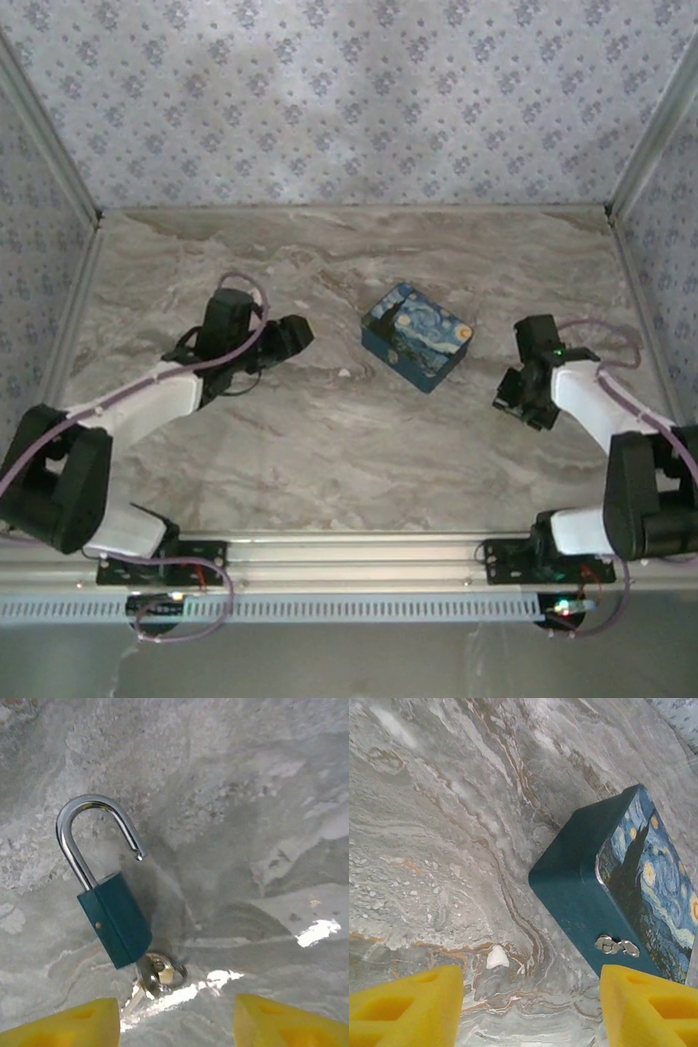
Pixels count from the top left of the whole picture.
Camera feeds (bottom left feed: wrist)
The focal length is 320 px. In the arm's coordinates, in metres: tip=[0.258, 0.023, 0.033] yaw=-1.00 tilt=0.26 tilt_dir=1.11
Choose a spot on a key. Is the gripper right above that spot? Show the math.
Key: pixel (156, 977)
Where the gripper would land: (184, 975)
Error right in the image ≈ -0.010 m
Error up in the image ≈ -0.001 m
Image right, in the arm's axes = (cos(yaw), sin(yaw)) = (cos(-1.00), sin(-1.00)) = (0.540, -0.841)
Image up, in the arm's axes = (-sin(yaw), cos(yaw)) = (0.841, 0.540)
Move = error right × image right + error up × image up = -0.010 × (0.540, -0.841) + (-0.001) × (0.841, 0.540) = (-0.006, 0.008) m
Target = tip + move = (0.258, 0.023) + (-0.006, 0.008) = (0.252, 0.031) m
Distance to move = √((-0.006)² + 0.008²) = 0.010 m
Lined up (within 0.02 m)? 0.010 < 0.02, so yes
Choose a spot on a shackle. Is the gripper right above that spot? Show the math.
Shackle: pixel (93, 835)
Where the gripper would land: (184, 975)
Error right in the image ≈ -0.029 m
Error up in the image ≈ 0.051 m
Image right, in the arm's axes = (cos(yaw), sin(yaw)) = (cos(-1.00), sin(-1.00)) = (0.540, -0.841)
Image up, in the arm's axes = (-sin(yaw), cos(yaw)) = (0.841, 0.540)
Move = error right × image right + error up × image up = -0.029 × (0.540, -0.841) + 0.051 × (0.841, 0.540) = (0.027, 0.052) m
Target = tip + move = (0.258, 0.023) + (0.027, 0.052) = (0.285, 0.075) m
Distance to move = √(0.027² + 0.052²) = 0.059 m
Lined up (within 0.02 m)? 0.059 ≥ 0.02, so no
